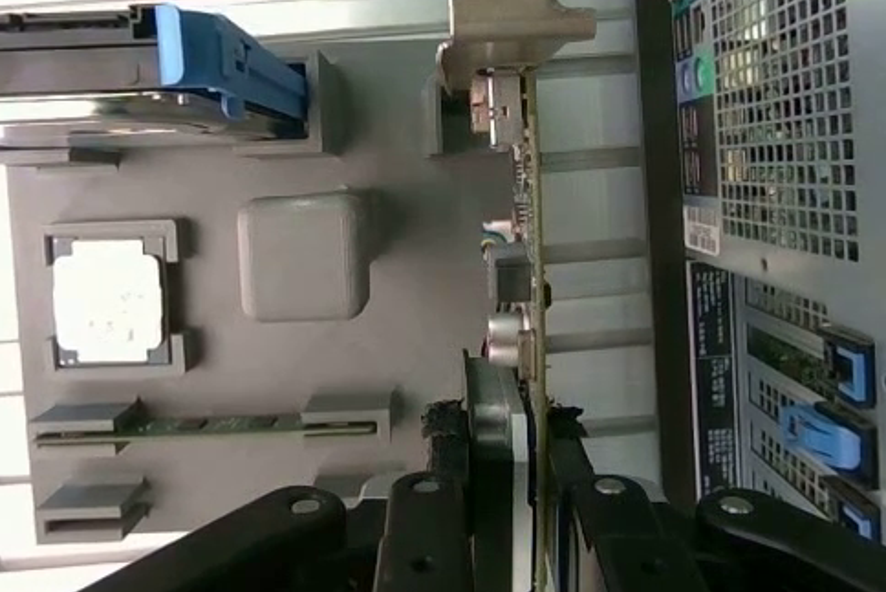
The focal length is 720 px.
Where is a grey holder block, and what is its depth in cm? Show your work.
Pixel: (85, 512)
Endpoints: (90, 484), (92, 541)
Size in pixels = √((92 − 90)² + (541 − 484)²) = 57 px
True size ≈ 2.4 cm
Distance from the camera = focal length × true size / size in pixels = 720 × 2.4 / 57 = 30.3 cm
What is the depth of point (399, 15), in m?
0.306
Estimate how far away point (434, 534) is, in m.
0.092
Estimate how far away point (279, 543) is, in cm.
9.2
